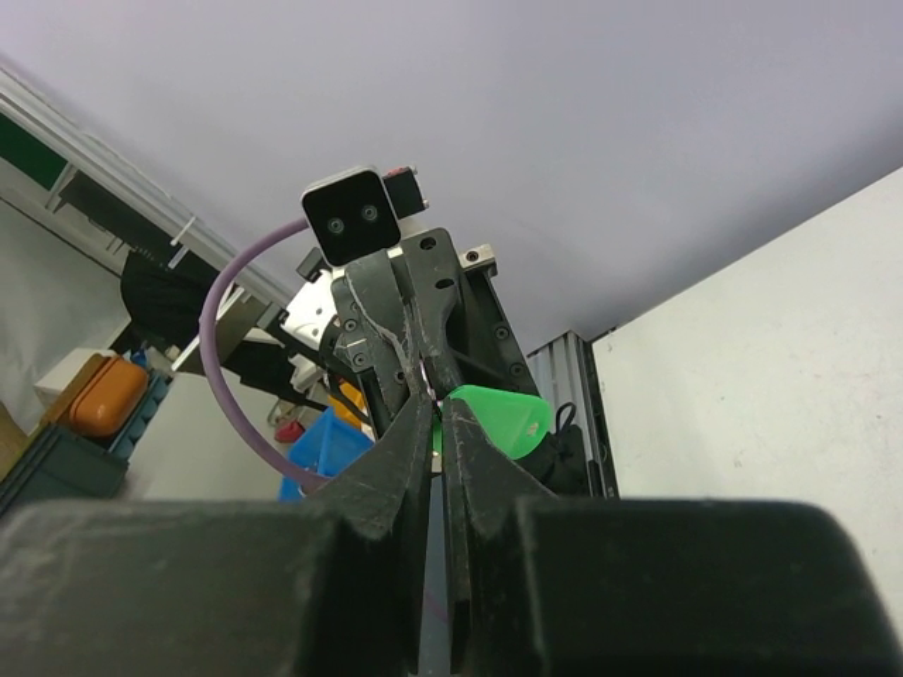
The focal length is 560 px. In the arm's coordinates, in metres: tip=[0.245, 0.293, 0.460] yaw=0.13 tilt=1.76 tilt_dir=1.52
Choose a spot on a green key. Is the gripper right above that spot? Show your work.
Green key: at (507, 415)
Spot straight below the gripper: below the image
Gap right in the image ≈ -0.009 m
Gap up in the image ≈ 0.039 m
Image right, in the arm's axes = (cos(yaw), sin(yaw)) = (cos(0.13), sin(0.13)) = (0.992, 0.130)
Image up, in the arm's axes = (-sin(yaw), cos(yaw)) = (-0.130, 0.992)
Move = gap right × image right + gap up × image up = -0.009 × (0.992, 0.130) + 0.039 × (-0.130, 0.992) = (-0.014, 0.038) m
Goal = tip + move = (0.245, 0.293) + (-0.014, 0.038) = (0.231, 0.331) m
Distance to move = √((-0.014)² + 0.038²) = 0.040 m
Lined up (within 0.02 m)? 0.040 ≥ 0.02, so no
